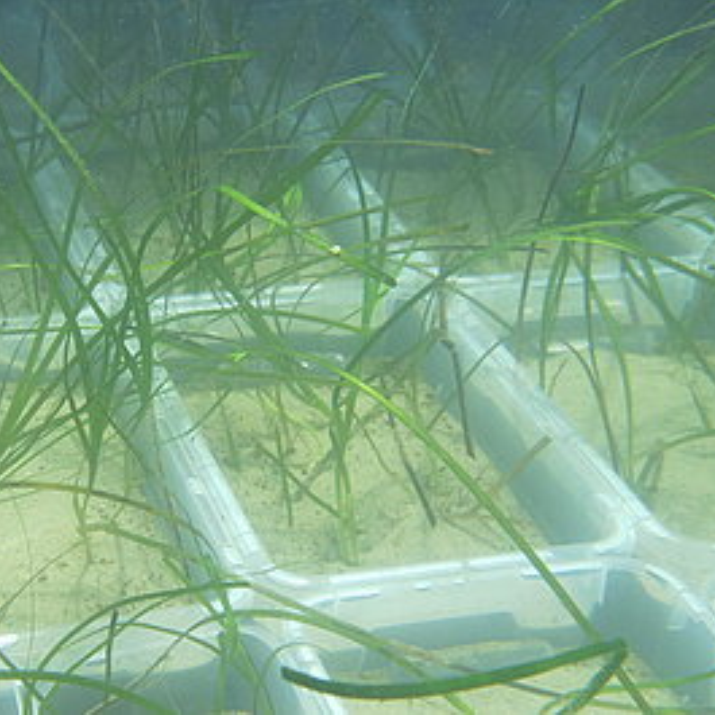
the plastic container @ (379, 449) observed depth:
4.0 feet.
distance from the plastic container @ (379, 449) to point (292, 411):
0.2 feet.
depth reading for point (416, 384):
4.1 feet.
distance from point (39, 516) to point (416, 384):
0.9 feet.
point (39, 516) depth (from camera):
3.7 feet.
